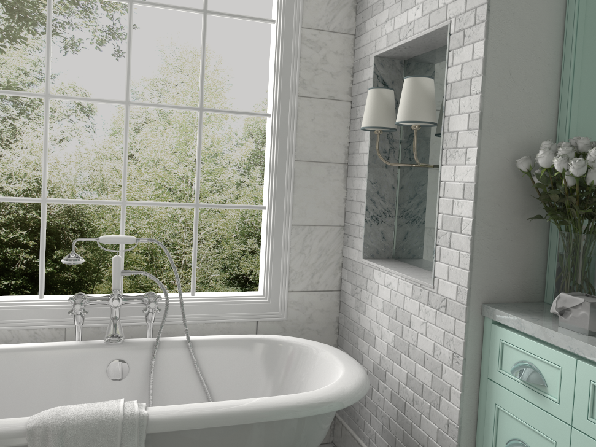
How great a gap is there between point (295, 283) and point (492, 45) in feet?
5.56

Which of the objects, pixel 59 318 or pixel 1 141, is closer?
pixel 59 318

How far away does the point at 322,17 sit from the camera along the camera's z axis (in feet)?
9.98

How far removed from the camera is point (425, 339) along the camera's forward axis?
7.73ft

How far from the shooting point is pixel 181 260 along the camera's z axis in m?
8.01

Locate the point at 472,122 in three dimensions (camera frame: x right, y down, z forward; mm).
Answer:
(665, -385, 2063)

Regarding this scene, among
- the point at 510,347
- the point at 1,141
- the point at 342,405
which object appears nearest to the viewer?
the point at 510,347

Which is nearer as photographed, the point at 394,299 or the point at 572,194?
the point at 572,194

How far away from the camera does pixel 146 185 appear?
25.4ft

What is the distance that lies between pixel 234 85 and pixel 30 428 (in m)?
6.82

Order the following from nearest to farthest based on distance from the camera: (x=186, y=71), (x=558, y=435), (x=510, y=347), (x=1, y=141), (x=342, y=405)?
(x=558, y=435) → (x=510, y=347) → (x=342, y=405) → (x=1, y=141) → (x=186, y=71)

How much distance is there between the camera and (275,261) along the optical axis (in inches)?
122

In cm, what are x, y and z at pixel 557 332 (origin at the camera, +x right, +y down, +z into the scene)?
(83, 35, 175)

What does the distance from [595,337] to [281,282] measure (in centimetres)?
174

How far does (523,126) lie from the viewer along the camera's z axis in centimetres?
209

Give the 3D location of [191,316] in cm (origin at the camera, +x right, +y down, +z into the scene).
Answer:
(-58, 50, 298)

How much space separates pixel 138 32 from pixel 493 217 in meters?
6.72

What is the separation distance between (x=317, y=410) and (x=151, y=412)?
23.6 inches

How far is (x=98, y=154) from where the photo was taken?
7504 mm

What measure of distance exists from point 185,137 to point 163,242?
5.10 feet

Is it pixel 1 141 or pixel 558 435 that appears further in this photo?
pixel 1 141

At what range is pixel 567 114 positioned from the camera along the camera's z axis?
208cm

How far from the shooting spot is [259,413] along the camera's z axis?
198 centimetres
